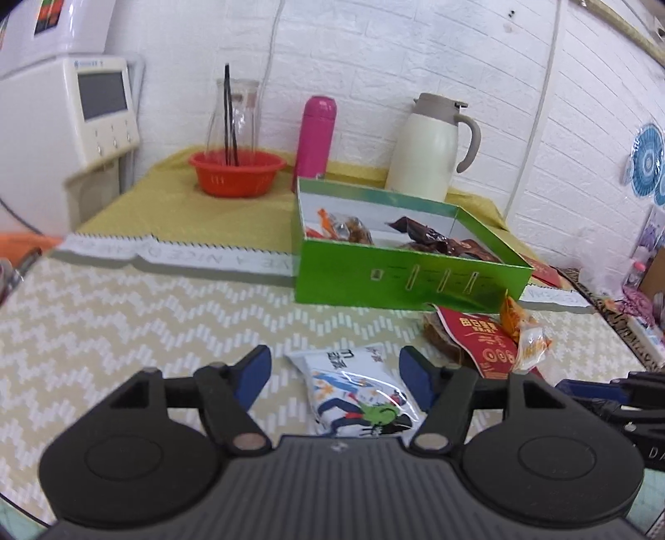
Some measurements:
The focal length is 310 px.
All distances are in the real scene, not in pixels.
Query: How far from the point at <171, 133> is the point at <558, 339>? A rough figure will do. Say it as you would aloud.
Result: eighty-two centimetres
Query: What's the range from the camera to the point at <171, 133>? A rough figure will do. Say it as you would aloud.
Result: fifty-six centimetres
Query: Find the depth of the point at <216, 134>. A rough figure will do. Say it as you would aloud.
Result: forty-seven centimetres
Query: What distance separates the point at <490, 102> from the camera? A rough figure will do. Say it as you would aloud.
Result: sixty centimetres
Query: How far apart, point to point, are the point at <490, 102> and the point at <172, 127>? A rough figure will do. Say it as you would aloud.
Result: seventy-four centimetres
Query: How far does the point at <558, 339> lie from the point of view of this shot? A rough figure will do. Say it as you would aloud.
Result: thirty-three centimetres
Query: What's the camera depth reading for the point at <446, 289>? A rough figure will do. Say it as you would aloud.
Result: thirty-two centimetres
